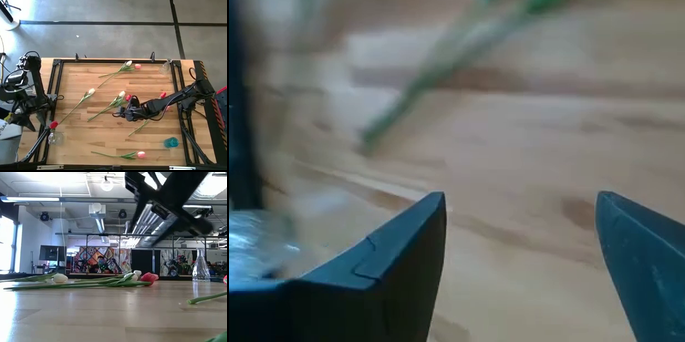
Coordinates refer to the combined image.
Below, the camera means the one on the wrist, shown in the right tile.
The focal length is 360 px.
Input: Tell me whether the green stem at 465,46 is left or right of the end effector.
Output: Left.
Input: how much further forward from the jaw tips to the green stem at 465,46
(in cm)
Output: 14.6 centimetres.
